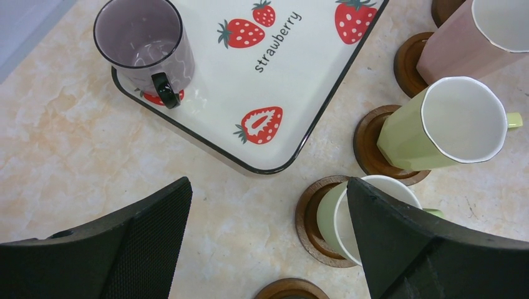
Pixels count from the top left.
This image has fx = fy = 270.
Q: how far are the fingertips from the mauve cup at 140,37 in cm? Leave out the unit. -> 28.7
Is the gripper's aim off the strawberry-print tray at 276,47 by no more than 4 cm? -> No
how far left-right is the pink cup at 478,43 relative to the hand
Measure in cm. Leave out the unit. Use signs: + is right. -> 20.9
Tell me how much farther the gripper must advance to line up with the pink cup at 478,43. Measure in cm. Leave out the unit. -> 17.2
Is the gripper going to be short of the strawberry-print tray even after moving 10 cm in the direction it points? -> Yes
